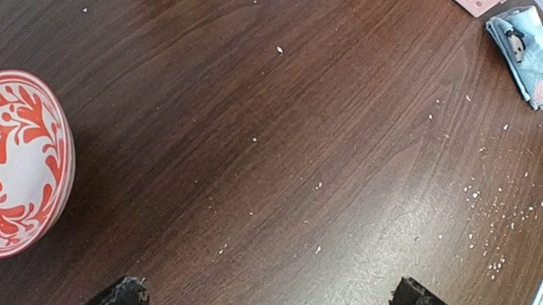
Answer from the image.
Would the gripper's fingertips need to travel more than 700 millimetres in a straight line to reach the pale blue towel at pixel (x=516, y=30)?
No
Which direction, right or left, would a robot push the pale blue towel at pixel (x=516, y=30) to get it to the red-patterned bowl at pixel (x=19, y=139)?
left
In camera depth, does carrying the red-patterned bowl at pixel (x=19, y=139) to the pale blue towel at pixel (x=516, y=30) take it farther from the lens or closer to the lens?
farther
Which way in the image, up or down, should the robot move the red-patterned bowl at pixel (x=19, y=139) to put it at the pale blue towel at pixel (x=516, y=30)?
up
